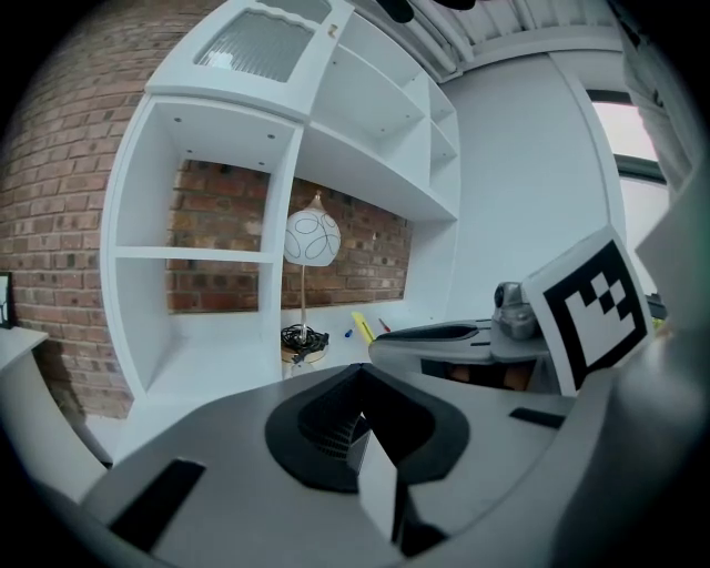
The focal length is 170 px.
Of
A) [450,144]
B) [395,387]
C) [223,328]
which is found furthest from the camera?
[450,144]

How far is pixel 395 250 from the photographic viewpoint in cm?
89.1

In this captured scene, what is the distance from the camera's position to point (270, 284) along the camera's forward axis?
0.279 metres

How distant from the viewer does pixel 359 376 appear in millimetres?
97

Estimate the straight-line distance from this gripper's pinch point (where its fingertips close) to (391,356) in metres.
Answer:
0.030

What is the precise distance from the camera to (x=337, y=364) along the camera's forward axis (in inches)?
15.62

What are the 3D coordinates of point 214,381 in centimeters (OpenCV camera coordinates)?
(-28.0, 19.6, 23.9)

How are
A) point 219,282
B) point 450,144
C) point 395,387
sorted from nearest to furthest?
point 395,387
point 219,282
point 450,144

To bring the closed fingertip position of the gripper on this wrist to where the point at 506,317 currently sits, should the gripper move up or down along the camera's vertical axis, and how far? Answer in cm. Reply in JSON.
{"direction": "up", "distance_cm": 2.9}

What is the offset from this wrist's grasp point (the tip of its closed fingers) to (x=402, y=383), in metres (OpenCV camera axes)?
(0.015, -0.001, -0.033)

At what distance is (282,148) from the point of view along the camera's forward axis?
281mm

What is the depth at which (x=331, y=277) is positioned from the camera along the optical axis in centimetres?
68.0

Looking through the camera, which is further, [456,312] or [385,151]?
[456,312]

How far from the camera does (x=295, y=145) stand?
237 millimetres

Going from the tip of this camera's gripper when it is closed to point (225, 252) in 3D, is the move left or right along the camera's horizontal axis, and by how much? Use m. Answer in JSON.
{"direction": "left", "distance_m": 0.205}

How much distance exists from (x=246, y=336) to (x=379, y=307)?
55.6cm

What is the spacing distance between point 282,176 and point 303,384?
0.315 m

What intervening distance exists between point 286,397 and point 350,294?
692 mm

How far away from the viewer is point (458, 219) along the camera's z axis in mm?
664

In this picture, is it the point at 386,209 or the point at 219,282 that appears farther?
the point at 386,209

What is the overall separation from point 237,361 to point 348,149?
1.769ft

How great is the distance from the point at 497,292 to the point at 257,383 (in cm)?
40.2

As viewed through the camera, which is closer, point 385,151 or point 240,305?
point 240,305

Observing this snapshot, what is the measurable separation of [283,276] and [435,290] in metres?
0.663

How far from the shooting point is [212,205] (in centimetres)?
38.0

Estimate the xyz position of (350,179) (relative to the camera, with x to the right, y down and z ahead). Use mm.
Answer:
(-25, -307, 461)

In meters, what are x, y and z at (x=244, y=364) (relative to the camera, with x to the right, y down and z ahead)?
(-0.257, 0.190, 0.315)
